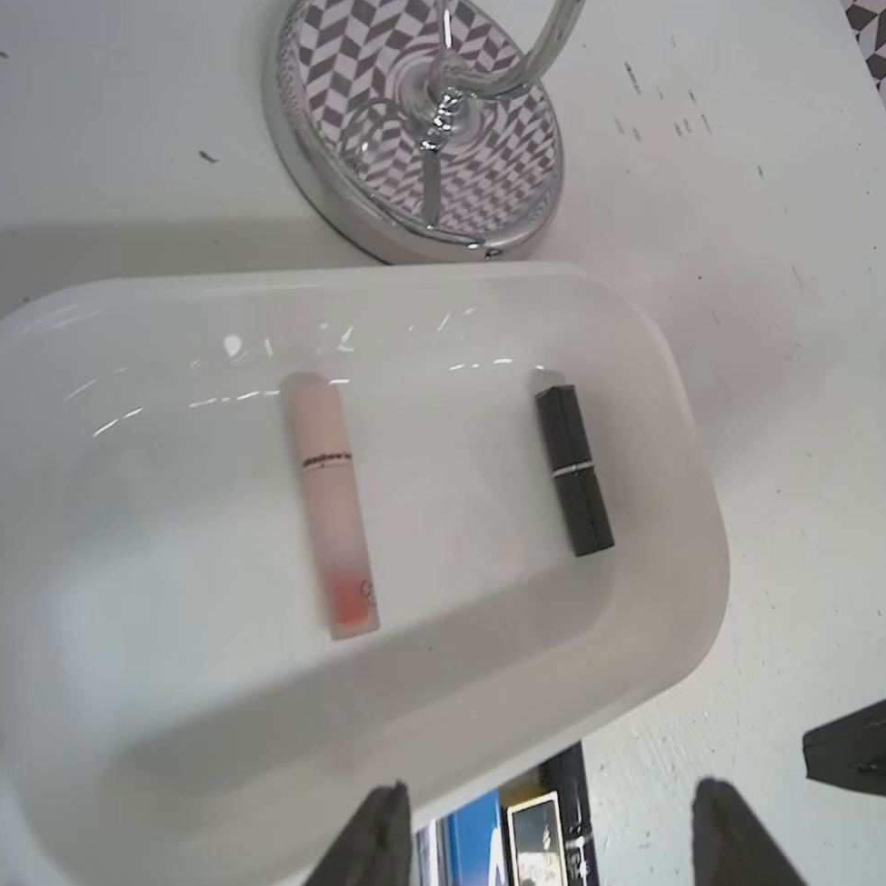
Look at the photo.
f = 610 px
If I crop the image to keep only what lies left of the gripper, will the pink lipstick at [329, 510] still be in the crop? yes
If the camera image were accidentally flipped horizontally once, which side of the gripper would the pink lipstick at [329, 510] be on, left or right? right
